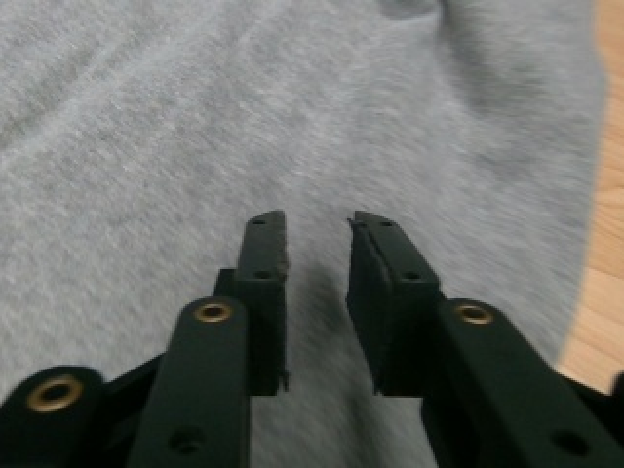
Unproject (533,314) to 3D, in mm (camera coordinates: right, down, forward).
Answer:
(65, 24, 130)

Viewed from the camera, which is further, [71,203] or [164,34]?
[164,34]

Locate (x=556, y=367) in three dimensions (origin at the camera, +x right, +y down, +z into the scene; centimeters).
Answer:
(6.8, 3.7, 12.3)

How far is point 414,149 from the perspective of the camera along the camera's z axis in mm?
150

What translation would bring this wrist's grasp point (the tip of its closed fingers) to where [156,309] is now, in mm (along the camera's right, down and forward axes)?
(-44, 14, 2)

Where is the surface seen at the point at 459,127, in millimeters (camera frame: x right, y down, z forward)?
(54, -39, 159)

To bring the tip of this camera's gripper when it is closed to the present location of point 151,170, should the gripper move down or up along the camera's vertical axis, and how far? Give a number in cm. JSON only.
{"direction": "up", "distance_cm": 2.7}

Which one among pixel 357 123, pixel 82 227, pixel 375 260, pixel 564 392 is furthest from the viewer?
pixel 357 123

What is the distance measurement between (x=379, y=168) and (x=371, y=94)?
32 mm

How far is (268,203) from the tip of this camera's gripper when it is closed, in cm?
3.2

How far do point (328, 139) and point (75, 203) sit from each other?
0.277ft

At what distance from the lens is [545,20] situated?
0.167 m

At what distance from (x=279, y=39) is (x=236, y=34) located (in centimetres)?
1.7

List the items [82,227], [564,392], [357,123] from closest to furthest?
1. [564,392]
2. [82,227]
3. [357,123]

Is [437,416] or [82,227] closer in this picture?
[437,416]

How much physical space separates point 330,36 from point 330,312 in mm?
118

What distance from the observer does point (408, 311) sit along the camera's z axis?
7.6 cm

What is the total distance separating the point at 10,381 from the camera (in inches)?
3.98

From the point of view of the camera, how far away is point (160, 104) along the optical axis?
143mm

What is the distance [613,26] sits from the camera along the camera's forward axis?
203mm

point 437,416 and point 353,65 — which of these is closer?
point 437,416

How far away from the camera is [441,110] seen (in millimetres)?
161

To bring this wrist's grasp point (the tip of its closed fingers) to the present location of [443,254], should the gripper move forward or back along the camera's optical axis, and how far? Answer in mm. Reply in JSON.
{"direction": "forward", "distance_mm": 22}

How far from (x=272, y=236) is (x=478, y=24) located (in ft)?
0.415

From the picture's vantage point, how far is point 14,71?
5.69 inches

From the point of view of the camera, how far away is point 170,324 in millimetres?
113
